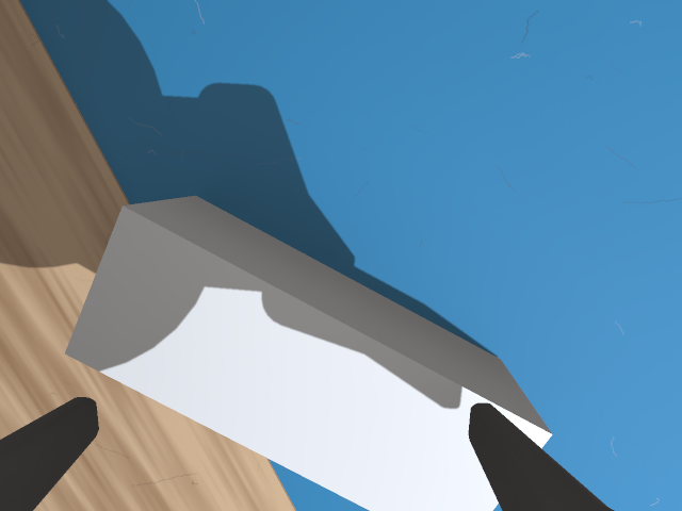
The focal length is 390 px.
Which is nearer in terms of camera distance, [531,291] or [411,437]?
[411,437]

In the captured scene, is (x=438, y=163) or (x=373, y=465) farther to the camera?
(x=438, y=163)

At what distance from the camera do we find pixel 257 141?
11.7cm

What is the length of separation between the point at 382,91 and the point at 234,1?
0.048 m

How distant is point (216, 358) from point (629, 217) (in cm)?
12.1

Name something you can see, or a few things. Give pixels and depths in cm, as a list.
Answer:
- block (293, 359): 9.0 cm

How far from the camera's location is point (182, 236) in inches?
3.41

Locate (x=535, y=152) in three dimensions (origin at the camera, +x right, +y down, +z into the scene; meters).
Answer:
(0.056, -0.030, 0.112)

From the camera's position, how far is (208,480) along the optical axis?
0.144m

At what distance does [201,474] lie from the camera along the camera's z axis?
0.471 ft

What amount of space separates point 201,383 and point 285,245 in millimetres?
46

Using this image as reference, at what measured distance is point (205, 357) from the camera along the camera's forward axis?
0.302 feet

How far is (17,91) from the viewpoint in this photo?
0.119m

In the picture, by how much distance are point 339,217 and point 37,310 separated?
109 mm

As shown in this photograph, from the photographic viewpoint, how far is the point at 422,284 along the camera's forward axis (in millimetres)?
123

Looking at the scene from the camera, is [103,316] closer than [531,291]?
Yes

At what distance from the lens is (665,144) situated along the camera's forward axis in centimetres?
10.9

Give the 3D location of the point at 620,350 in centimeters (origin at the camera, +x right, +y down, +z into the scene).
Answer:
(8.8, 3.0, 12.3)
